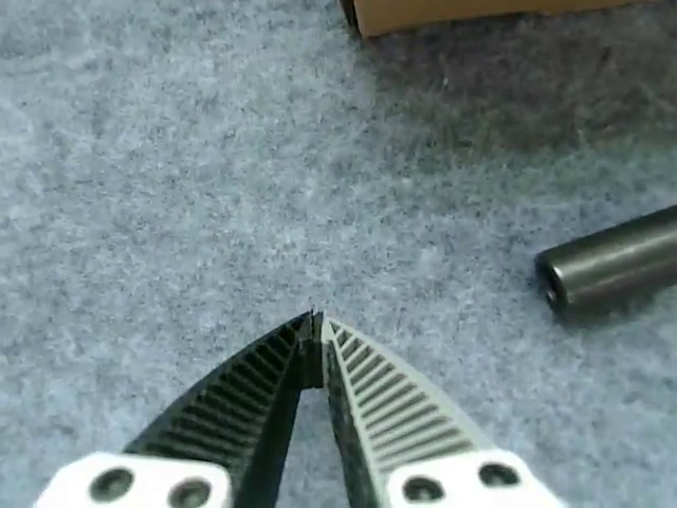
depth reading for the loose sleeve at pixel (x=615, y=264):
0.110m.
which farther the spot at pixel (x=487, y=413) or the spot at pixel (x=245, y=416):
The spot at pixel (x=487, y=413).
the spot at pixel (x=417, y=420) or the spot at pixel (x=242, y=83) in front:
The spot at pixel (x=417, y=420).
the spot at pixel (x=213, y=400) depth estimate:
0.094m.
the spot at pixel (x=202, y=430) depth from viewpoint:
0.087m.
distance the loose sleeve at pixel (x=615, y=264) to the spot at pixel (x=242, y=83):
0.110m.
camera range to the spot at pixel (x=120, y=378):
0.141m.
